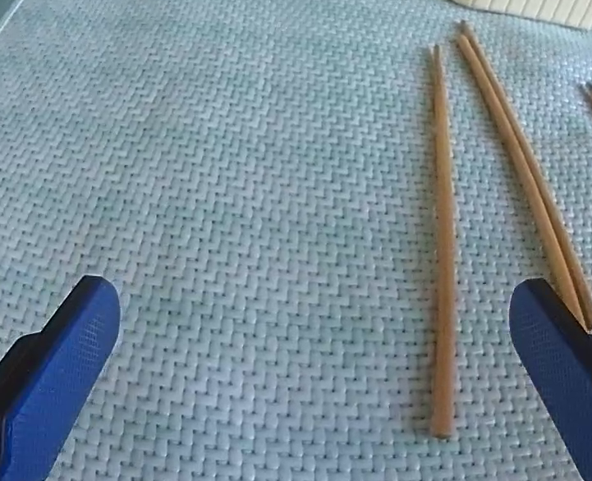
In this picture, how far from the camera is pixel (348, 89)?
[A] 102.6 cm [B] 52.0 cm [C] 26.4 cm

[C]

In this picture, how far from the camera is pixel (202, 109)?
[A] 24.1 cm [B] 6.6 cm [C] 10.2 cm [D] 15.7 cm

[A]

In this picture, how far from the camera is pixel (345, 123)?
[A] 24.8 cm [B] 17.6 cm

[A]

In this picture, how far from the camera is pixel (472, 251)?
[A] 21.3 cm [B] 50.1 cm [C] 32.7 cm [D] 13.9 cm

[A]

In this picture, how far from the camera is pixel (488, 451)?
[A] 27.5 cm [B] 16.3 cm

[B]

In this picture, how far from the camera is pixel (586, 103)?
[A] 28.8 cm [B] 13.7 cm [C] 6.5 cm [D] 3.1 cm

[A]

